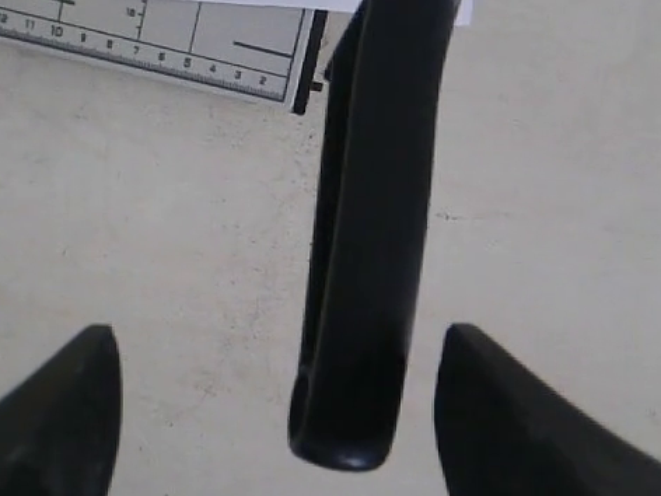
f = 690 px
Could you tell me how far apart the spot at pixel (282, 426) and the cutter blade at (378, 206) really are?
Estimated: 22.3 cm.
What's the as-the-crow-flies distance from the spot at pixel (70, 208) to the spot at pixel (296, 18)?
Just about 13.1 cm.
Depth estimate for the spot at pixel (637, 269), please.
34.2 cm or so.
Quick check: how far is the spot at pixel (430, 404) from the spot at pixel (261, 205)?
It's about 12.6 cm.
Can you estimate how far the spot at pixel (25, 76) is from the spot at pixel (637, 269)?
About 29.3 cm.
Verify: the cutter blade at (378, 206) has smaller depth from the camera than the spot at pixel (70, 208). (Y/N)
Y
Estimate the distance from the camera to the spot at pixel (25, 76).
About 28.6 cm from the camera.
